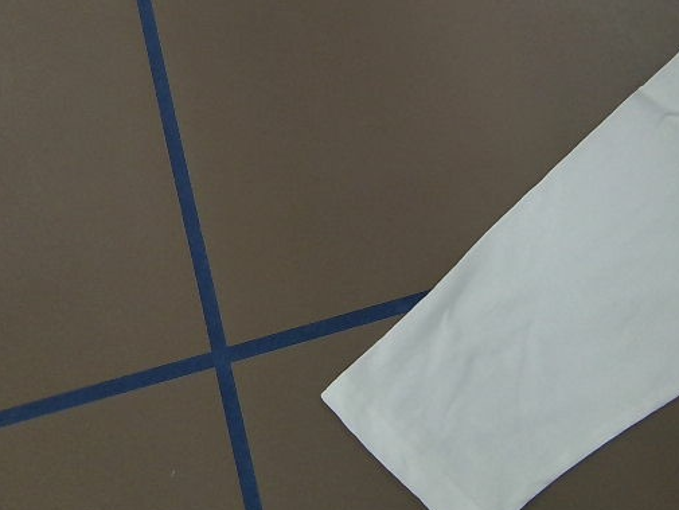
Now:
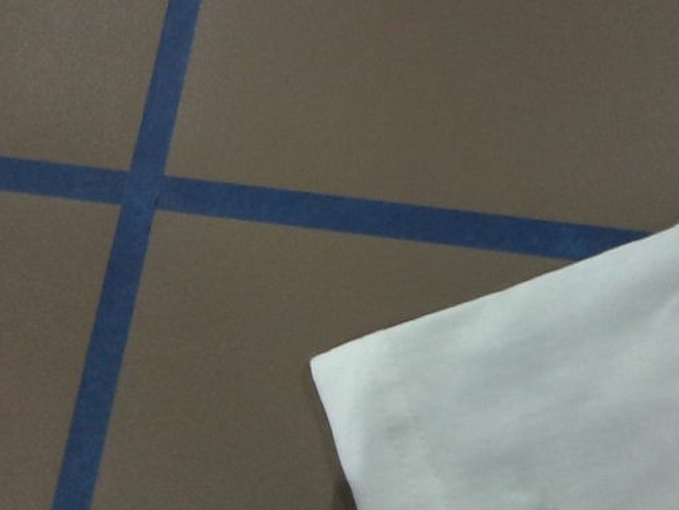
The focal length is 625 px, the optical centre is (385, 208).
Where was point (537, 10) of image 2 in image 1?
[353, 214]
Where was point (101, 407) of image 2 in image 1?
[245, 450]
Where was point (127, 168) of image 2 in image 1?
[210, 350]
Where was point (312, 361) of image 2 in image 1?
[321, 395]
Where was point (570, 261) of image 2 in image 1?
[404, 314]
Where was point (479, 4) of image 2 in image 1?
[329, 220]
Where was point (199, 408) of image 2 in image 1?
[284, 433]
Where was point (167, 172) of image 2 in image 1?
[228, 344]
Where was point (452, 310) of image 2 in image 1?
[367, 352]
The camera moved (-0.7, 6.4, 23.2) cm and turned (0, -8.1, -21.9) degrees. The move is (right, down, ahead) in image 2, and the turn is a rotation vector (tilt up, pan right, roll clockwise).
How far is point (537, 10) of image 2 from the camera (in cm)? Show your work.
Same point in image 1: (353, 214)
Lens distortion: small
Without the rotation = (353, 214) rotated by (0, 8.1, 21.9) degrees = (439, 218)
Parallax in y = 218 - 10 = 208 px
Pixels from centre = 218 - 208 = 10 px
Depth = (focal length × move down - pixels from centre × move ahead) / parallax = (625 × 6.4 - 10 × 23.2) / 208 = (4000 - 232) / 208 = 3768 / 208 = 18.1 cm
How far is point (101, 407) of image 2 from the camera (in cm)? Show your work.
Same point in image 1: (245, 450)
Lens distortion: small
Without the rotation = (245, 450) rotated by (0, 8.1, 21.9) degrees = (256, 391)
Parallax in x = 256 - 101 = 155 px
Pixels from centre = 256 - 385 = -129 px
Depth = (focal length × move right - pixels from centre × move ahead) / parallax = (625 × (-0.7) - (-129) × 23.2) / 155 = (-437.5 - (-2992.8)) / 155 = 2555.3 / 155 = 16.5 cm
